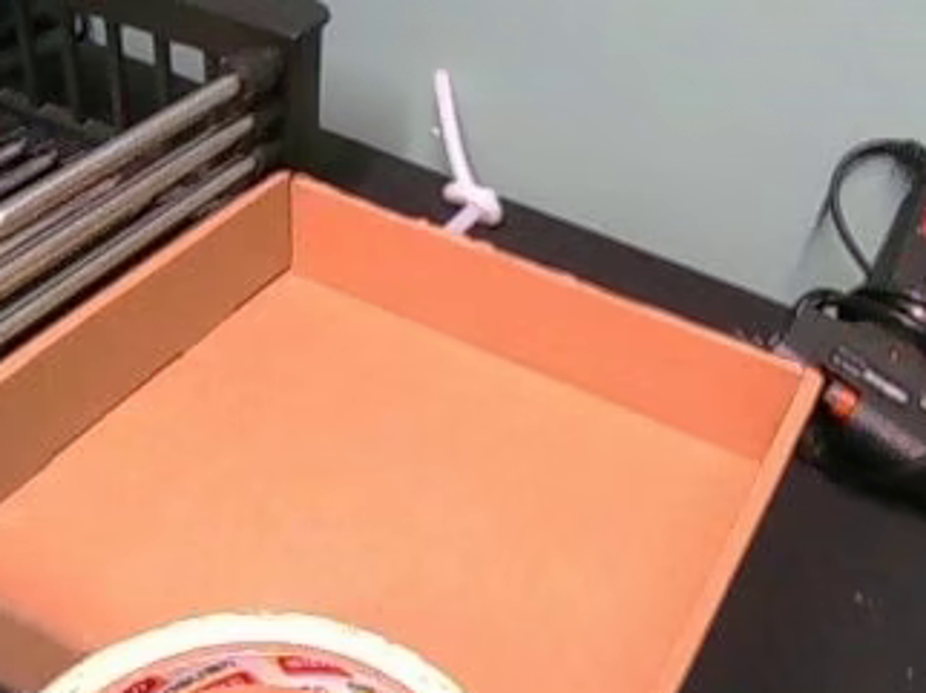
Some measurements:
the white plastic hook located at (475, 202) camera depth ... 45.4 centimeters.
